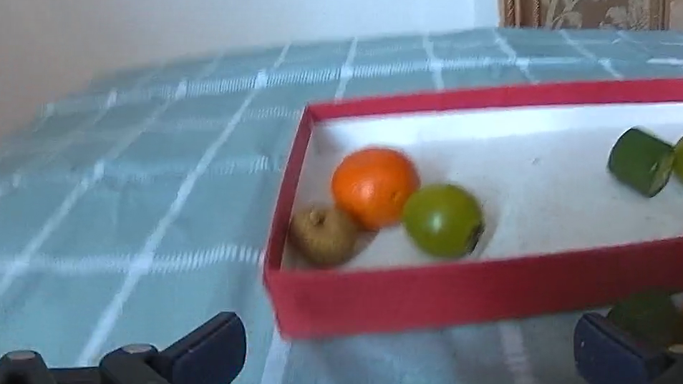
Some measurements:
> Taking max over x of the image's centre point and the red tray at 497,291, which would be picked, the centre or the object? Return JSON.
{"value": "the object"}
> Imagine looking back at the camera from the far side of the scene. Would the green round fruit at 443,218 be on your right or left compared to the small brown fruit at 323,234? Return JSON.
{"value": "left"}
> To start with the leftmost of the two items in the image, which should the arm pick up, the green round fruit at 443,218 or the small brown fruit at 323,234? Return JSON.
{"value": "the small brown fruit"}
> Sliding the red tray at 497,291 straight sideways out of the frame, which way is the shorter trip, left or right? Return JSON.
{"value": "right"}
